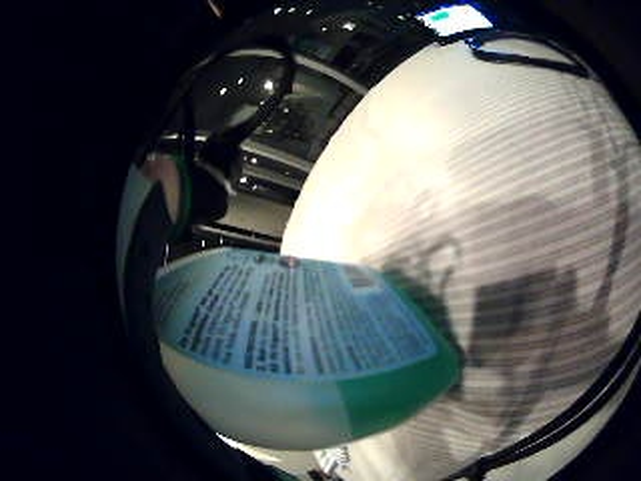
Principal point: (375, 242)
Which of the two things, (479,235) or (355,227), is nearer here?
(479,235)

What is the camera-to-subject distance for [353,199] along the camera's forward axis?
0.631ft

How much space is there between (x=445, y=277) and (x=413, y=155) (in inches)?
4.09

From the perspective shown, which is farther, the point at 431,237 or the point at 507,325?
the point at 431,237

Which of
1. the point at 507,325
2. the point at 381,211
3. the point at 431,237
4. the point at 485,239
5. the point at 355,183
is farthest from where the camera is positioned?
the point at 355,183

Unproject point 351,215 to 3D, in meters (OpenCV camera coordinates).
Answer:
(-0.028, -0.031, 0.185)

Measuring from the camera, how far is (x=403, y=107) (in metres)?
0.16

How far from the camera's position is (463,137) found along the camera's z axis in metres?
0.09

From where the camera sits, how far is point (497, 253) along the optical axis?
65 millimetres

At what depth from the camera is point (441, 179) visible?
100 millimetres

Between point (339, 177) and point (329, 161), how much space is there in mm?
144

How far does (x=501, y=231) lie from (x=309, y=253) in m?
0.27

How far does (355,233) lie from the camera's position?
0.17 meters

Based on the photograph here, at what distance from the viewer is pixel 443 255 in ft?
0.29

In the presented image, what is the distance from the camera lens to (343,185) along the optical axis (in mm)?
230

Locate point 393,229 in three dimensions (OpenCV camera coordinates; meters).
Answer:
(0.013, -0.010, 0.125)

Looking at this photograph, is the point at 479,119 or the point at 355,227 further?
the point at 355,227

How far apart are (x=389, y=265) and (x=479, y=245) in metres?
0.07

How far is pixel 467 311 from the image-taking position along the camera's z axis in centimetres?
6.9

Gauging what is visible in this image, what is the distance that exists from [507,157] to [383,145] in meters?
0.14

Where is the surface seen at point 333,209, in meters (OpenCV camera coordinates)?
(-0.062, -0.049, 0.233)

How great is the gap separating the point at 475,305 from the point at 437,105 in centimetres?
17.1

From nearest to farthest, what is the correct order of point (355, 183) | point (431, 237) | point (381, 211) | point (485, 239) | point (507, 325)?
point (507, 325) < point (485, 239) < point (431, 237) < point (381, 211) < point (355, 183)
